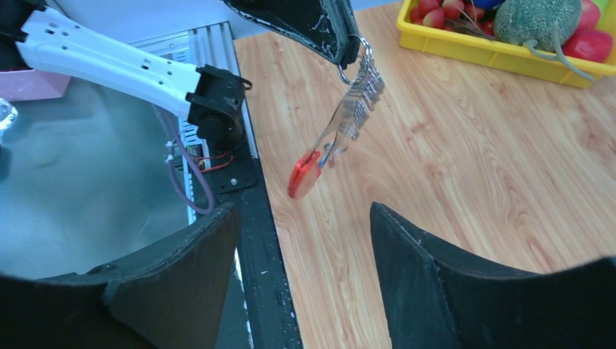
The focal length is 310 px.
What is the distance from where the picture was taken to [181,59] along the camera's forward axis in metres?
0.65

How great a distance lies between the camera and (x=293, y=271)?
1.493 feet

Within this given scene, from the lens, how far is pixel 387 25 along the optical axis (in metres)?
0.66

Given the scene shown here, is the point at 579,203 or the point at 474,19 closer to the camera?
the point at 579,203

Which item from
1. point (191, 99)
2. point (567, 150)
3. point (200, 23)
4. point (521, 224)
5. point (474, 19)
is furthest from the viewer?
point (200, 23)

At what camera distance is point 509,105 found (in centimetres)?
55.3

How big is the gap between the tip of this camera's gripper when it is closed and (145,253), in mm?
73

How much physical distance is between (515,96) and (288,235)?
477 millimetres

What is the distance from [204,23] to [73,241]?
49.8cm

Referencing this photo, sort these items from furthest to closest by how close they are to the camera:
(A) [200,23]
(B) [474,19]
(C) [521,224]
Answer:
(A) [200,23]
(B) [474,19]
(C) [521,224]

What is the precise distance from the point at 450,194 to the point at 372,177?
0.12m

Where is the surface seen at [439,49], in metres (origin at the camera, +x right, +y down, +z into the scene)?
(0.256, -0.236, 0.591)

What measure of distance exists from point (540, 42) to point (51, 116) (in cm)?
89.9

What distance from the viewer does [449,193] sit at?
49.1 centimetres

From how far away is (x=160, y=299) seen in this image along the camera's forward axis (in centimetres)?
7.1

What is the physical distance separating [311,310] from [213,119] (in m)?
0.29

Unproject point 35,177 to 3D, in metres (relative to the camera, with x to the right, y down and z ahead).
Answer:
(-0.478, 0.009, 0.549)

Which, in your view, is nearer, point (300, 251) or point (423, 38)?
point (300, 251)

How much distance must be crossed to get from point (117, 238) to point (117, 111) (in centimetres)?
25.8

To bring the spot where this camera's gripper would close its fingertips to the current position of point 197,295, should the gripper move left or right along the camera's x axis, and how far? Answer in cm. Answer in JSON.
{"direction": "left", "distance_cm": 2.7}

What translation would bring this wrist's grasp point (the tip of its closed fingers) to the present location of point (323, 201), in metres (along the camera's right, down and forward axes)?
(0.036, 0.027, 0.349)

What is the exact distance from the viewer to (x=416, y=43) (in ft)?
1.96

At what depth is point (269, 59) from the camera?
638mm

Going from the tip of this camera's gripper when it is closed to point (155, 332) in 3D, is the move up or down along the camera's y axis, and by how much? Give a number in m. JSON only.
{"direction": "down", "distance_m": 0.018}

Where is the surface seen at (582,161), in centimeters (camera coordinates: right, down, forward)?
(44.8, -1.8, 49.9)

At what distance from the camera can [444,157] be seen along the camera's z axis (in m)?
0.52

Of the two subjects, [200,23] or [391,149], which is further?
[200,23]
